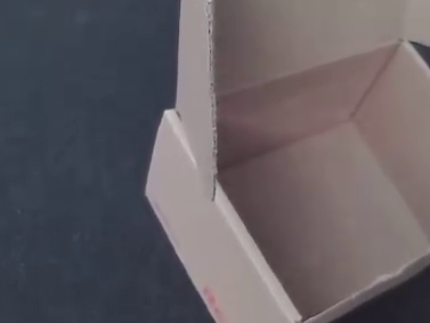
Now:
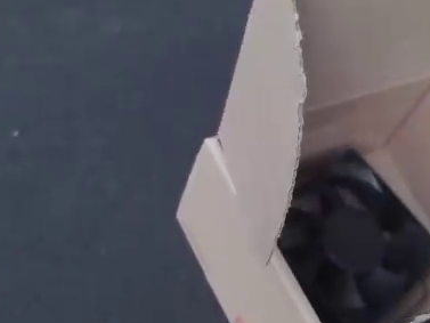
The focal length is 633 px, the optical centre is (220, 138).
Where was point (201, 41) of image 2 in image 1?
[165, 25]
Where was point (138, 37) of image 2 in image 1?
[104, 24]
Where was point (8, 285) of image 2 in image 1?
out of view
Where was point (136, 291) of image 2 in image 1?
[109, 269]
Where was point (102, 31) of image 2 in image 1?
[68, 21]
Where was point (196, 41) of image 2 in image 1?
[161, 26]
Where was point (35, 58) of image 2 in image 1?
[5, 51]
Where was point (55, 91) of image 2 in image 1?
[25, 81]
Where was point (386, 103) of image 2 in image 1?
[345, 74]
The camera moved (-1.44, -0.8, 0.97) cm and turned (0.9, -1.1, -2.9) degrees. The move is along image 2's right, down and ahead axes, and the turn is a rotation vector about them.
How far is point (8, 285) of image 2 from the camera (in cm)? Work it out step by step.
Same point in image 1: out of view, so can't triangulate
Estimated depth ≈ 32.8 cm
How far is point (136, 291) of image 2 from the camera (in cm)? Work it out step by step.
Same point in image 1: (109, 269)
Lens distortion: too large to triangulate
Estimated depth ≈ 34.8 cm
